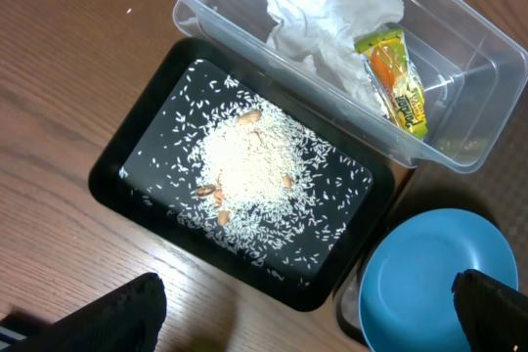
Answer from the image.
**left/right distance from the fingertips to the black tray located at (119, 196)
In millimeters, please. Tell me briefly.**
Should be 201 millimeters to the left.

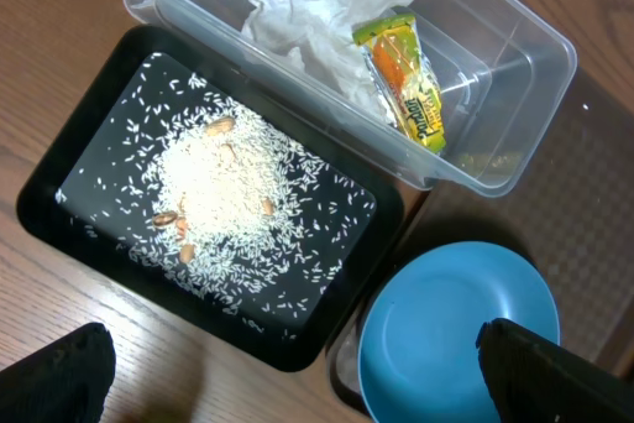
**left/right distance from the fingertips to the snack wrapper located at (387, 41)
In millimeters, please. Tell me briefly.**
Should be 78 millimeters to the right.

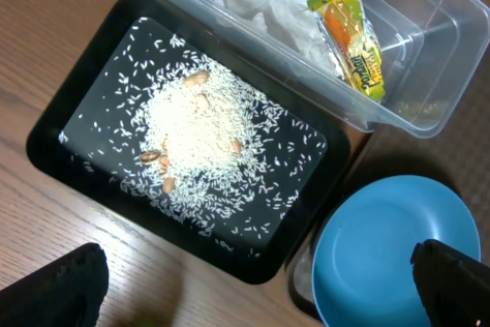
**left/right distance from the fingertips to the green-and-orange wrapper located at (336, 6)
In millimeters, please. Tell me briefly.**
Should be 77 millimeters to the right.

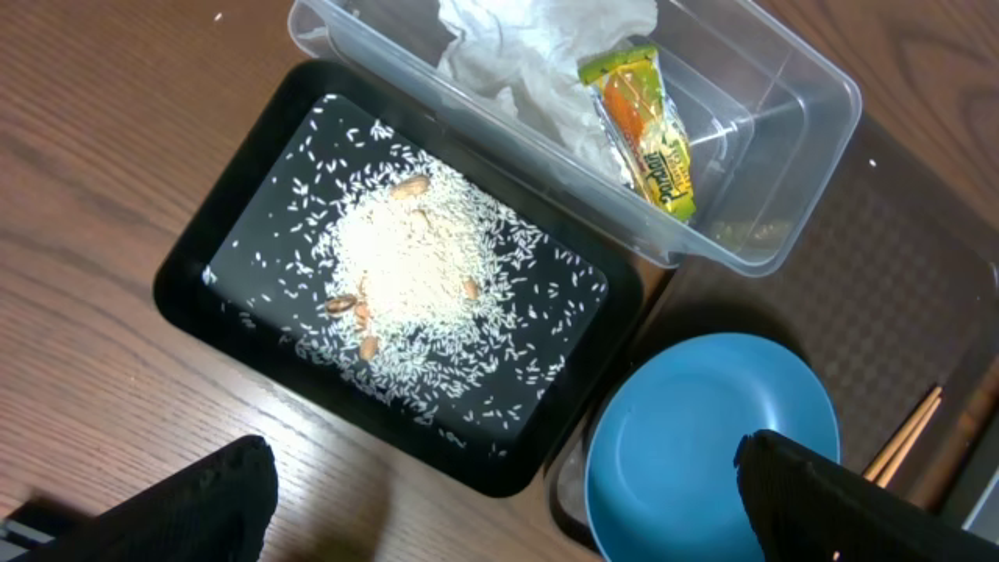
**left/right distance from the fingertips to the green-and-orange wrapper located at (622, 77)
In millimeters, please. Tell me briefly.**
Should be 77 millimeters to the right.

